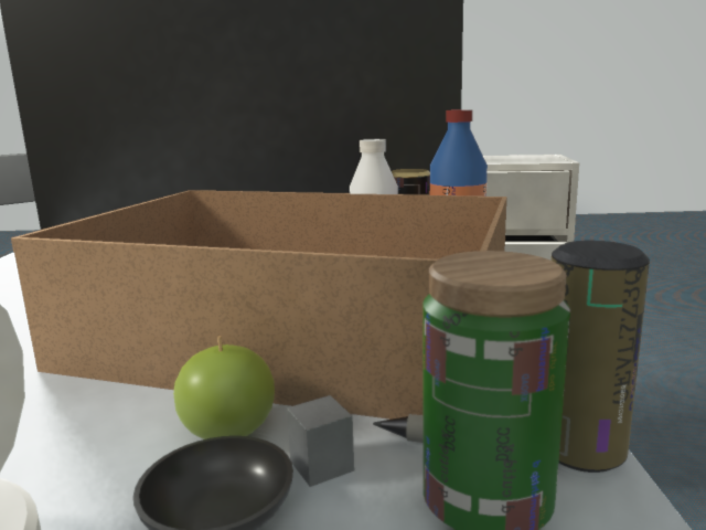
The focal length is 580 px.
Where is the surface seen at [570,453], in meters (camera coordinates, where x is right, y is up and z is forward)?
(0.131, -0.113, 0.347)

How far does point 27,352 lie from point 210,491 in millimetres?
314

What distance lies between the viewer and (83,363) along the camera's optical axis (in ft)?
1.62

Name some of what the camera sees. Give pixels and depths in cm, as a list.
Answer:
- block (320,440): 34.2 cm
- bowl (214,486): 34.4 cm
- can (600,350): 32.4 cm
- jar (493,389): 27.0 cm

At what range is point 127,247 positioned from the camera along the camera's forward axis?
44.6 cm

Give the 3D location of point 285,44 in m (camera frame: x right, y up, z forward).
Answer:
(-0.112, 0.363, 0.958)

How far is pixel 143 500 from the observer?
12.32 inches

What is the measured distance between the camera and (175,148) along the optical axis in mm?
1005

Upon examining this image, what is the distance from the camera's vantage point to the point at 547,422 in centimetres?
28.1

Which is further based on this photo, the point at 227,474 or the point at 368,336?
the point at 368,336

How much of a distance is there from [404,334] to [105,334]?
9.88 inches

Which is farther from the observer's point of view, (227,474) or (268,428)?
(268,428)

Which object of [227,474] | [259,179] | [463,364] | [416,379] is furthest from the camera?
[259,179]

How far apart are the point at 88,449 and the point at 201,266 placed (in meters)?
0.14

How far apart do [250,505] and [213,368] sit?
0.09 meters

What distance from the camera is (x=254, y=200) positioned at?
2.260 feet

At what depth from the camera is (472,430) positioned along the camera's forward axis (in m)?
0.28

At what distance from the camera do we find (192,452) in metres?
0.35
